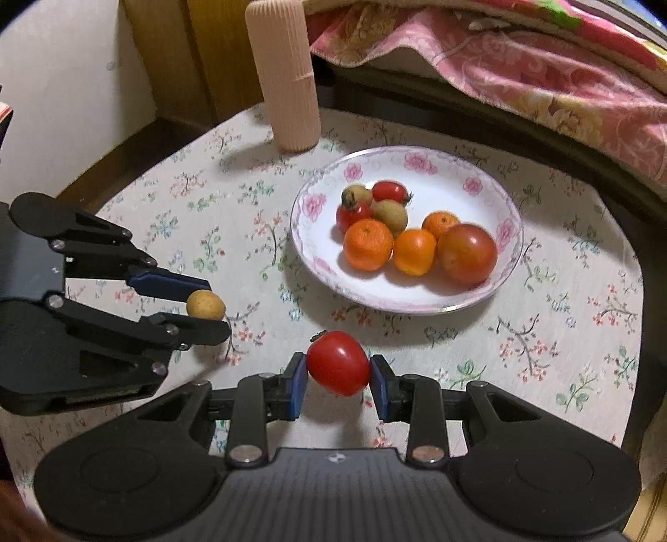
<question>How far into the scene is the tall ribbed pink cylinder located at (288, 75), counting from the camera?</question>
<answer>About 25.5 centimetres</answer>
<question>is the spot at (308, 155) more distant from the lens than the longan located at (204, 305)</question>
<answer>Yes</answer>
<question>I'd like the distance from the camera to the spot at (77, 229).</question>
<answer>About 12.2 centimetres</answer>
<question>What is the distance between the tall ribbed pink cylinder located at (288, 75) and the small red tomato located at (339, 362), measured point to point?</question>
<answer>About 28.0 centimetres</answer>
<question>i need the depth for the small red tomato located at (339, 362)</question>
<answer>About 13.1 centimetres</answer>
